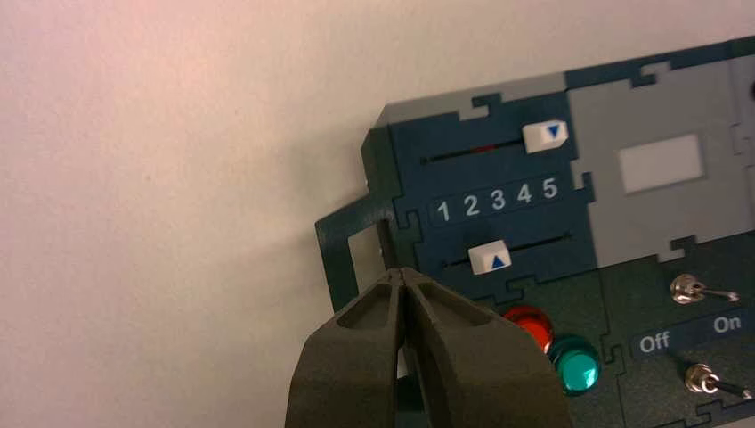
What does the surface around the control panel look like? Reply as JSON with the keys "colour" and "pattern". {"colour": "pale off-white", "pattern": "plain"}
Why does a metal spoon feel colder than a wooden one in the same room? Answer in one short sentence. Metal conducts heat away from your hand faster than wood does.
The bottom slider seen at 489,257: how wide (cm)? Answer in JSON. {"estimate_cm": 1.4}
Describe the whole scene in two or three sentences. A dark and grey panel made of interlocking pieces lies on a pale, plain surface, seen from above. It has sliding controls, a red and a green button, and metal toggle switches. The dark jaws of a gripper come in from the bottom of the view, over the panel's left edge.
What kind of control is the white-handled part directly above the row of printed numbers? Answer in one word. Slider
